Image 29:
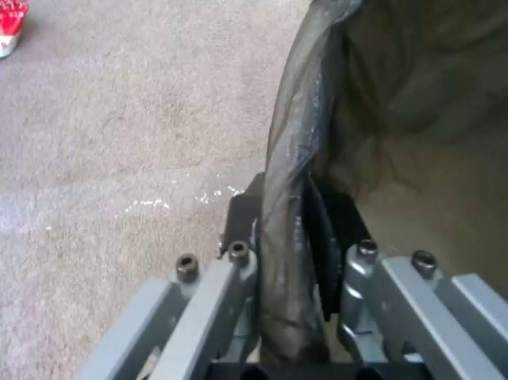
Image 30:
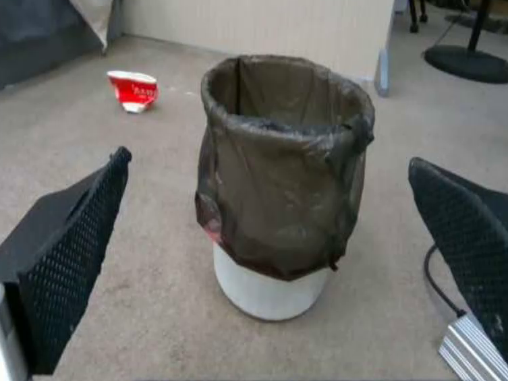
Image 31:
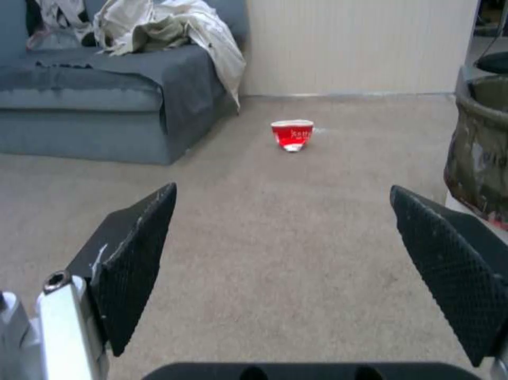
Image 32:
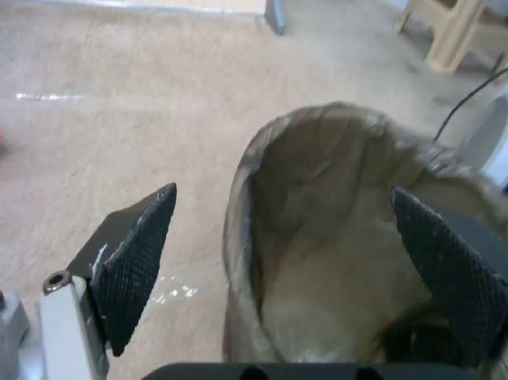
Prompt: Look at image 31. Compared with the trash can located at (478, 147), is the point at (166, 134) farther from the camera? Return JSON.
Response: {"result": true}

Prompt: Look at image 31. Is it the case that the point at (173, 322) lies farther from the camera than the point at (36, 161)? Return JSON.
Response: {"result": false}

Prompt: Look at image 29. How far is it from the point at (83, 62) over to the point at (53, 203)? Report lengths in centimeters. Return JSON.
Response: {"result_cm": 18.0}

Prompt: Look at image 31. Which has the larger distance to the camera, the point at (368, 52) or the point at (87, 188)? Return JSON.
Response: {"result": "point at (368, 52)"}

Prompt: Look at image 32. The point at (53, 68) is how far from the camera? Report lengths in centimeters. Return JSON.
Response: {"result_cm": 61.6}

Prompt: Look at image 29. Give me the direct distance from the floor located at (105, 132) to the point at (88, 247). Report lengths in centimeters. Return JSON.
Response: {"result_cm": 12.0}

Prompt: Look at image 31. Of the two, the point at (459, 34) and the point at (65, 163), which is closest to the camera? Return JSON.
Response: {"result": "point at (65, 163)"}

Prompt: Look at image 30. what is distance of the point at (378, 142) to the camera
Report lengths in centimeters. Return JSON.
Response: {"result_cm": 98.1}

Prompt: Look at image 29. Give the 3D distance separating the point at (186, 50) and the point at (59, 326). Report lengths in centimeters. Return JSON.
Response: {"result_cm": 32.1}

